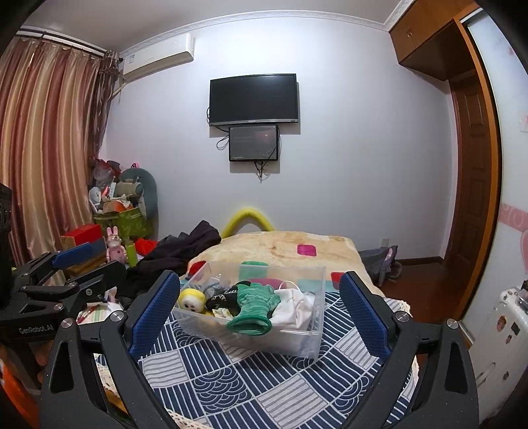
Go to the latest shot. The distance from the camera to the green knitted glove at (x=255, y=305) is 0.27 m.
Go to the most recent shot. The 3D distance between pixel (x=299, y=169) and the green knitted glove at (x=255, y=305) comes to 1.47 m.
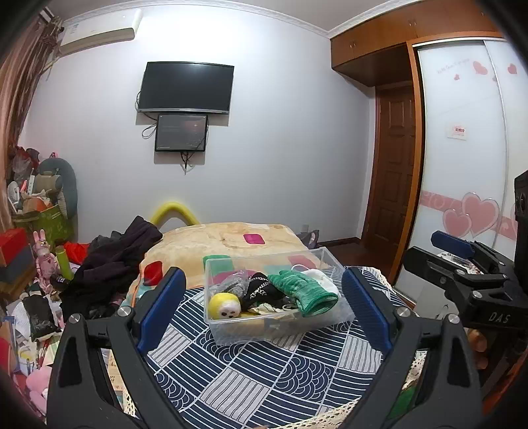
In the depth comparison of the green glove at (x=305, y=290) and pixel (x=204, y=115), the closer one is the green glove at (x=305, y=290).
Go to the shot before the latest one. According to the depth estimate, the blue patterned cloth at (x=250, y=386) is 0.22 m from the camera.
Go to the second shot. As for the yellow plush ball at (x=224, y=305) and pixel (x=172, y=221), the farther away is pixel (x=172, y=221).
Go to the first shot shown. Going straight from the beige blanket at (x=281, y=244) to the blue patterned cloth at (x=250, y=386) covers 0.73 m.
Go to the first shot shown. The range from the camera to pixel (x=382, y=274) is 1.41 m.
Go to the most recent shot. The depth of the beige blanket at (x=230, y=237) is 0.89 m.
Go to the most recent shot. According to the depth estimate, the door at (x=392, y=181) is 1.88 m from the camera.
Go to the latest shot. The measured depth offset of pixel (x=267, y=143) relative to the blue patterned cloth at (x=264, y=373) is 1.47 m.
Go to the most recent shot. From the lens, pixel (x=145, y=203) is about 1.43 m away.
